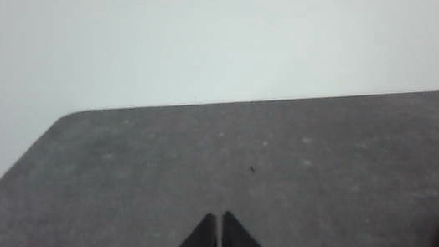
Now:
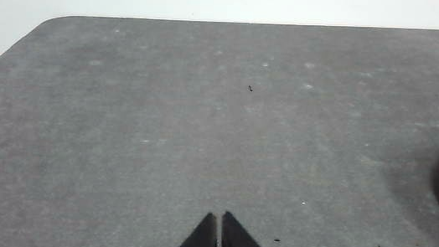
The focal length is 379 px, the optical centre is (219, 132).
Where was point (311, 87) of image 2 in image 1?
[309, 163]
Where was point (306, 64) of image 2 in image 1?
[303, 140]
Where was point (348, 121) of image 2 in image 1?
[348, 197]
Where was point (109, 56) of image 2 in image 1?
[120, 148]
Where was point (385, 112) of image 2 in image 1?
[382, 184]
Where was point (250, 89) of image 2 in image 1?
[253, 170]
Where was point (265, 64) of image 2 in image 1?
[266, 143]
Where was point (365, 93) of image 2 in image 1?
[362, 165]
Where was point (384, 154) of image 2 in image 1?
[384, 229]
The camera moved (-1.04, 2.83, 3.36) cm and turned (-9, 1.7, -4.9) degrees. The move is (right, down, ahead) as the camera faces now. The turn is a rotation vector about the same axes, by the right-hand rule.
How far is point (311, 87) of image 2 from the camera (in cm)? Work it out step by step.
Match in image 1: (309, 163)
Lens distortion: small
With the camera's turn undone = (309, 163) rotated by (9, -1.7, 4.9) degrees = (297, 110)
Shift in y = 110 - 87 = 23 px
Pixels from centre = 110 - 132 = -22 px
Depth = (focal length * move down - pixels from centre * move ahead) / shift = (379 * 2.83 - (-22) * 3.36) / 23 = (1072.57 - (-73.92)) / 23 = 1146.49 / 23 = 49.8 cm
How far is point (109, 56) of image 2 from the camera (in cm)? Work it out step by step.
Match in image 1: (120, 148)
Lens distortion: small
With the camera's turn undone = (120, 148) rotated by (9, -1.7, 4.9) degrees = (109, 79)
Shift in y = 79 - 56 = 23 px
Pixels from centre = 79 - 132 = -53 px
Depth = (focal length * move down - pixels from centre * move ahead) / shift = (379 * 2.83 - (-53) * 3.36) / 23 = (1072.57 - (-178.08)) / 23 = 1250.65 / 23 = 54.4 cm
